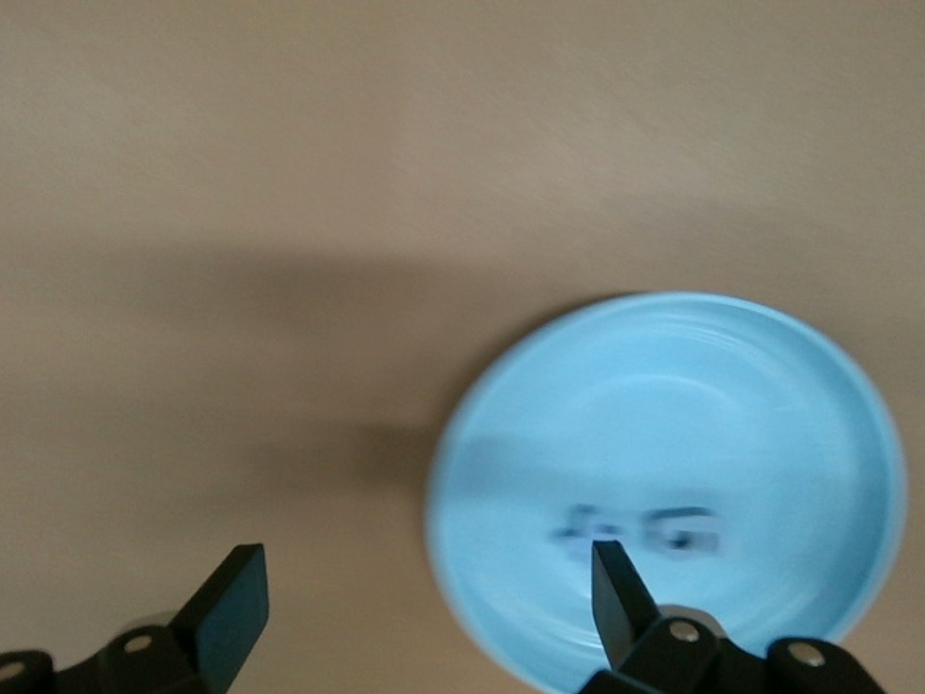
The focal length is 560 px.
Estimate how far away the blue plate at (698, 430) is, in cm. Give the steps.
Physical size ~ 19.7 cm
Opposite edges: (428, 528), (897, 435)
Size in the image = sqrt((897 - 428)**2 + (528 - 435)**2) = 478 px
Depth = focal length * physical size / size in the image = 560 * 19.7 / 478 = 23.1 cm
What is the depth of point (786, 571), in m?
0.256
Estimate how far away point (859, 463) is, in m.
0.235
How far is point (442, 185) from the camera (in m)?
0.233
